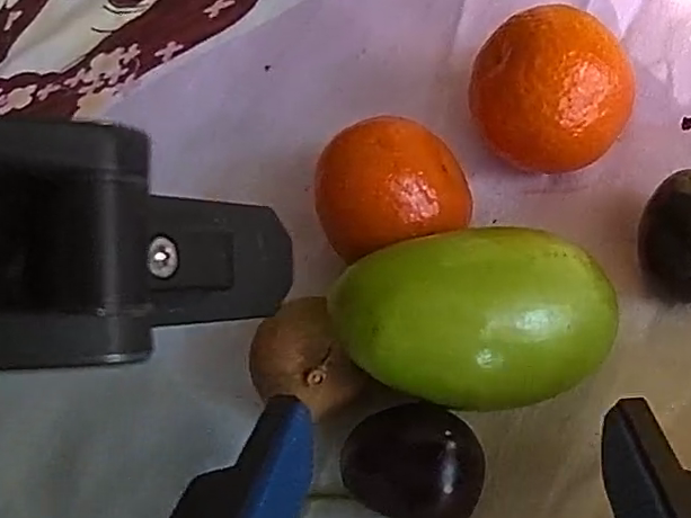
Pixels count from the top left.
A pointer held at the brown kiwi seen at x=297, y=357 should indicate the green fruit seen at x=478, y=316. Which way in the image does it aim horizontally, left or right? -> right
To guide a person at the camera from the green fruit seen at x=478, y=316 to the brown kiwi seen at x=297, y=357, do I say go left or right? -> left
